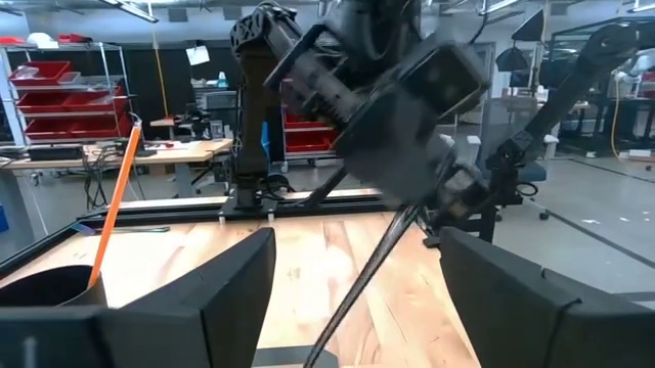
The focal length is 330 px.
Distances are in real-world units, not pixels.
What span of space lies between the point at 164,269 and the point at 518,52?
487.4 cm

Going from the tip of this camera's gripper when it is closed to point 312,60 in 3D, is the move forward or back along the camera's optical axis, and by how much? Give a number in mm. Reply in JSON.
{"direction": "forward", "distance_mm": 123}

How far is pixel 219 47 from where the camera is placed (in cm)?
481.2

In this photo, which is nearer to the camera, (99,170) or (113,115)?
(99,170)

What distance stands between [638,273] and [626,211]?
1.33 m

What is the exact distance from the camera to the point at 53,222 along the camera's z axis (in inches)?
117.81

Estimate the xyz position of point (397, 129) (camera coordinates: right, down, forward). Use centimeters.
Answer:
(4.3, -3.7, 21.3)

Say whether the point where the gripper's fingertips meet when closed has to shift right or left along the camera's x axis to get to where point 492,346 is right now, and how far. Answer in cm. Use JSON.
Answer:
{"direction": "right", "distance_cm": 2.9}

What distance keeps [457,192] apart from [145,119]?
17.989 ft

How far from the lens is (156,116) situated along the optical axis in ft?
15.93

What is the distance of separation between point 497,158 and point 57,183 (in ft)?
16.79

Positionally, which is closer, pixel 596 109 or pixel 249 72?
pixel 249 72

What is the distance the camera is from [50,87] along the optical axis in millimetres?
4333

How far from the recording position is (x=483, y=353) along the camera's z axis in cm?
8.2

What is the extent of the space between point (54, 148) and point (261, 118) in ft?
6.71

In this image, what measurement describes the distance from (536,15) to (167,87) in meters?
5.13

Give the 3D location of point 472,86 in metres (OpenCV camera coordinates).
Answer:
(0.096, -0.068, 0.223)

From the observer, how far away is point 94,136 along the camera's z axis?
455.0 cm

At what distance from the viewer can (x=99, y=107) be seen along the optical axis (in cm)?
446.9

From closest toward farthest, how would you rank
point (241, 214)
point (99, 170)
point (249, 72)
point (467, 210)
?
1. point (467, 210)
2. point (249, 72)
3. point (241, 214)
4. point (99, 170)

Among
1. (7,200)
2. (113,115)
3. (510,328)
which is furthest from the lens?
(113,115)

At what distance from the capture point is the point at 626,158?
461.1 cm

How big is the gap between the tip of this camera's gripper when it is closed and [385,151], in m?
0.11

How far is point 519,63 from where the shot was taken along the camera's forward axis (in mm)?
4185

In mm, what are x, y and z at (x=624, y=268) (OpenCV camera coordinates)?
(1921, 528, 2139)

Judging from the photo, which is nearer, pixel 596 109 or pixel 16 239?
pixel 16 239

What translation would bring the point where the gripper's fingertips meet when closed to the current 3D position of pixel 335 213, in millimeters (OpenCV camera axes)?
(2, 41, 664)
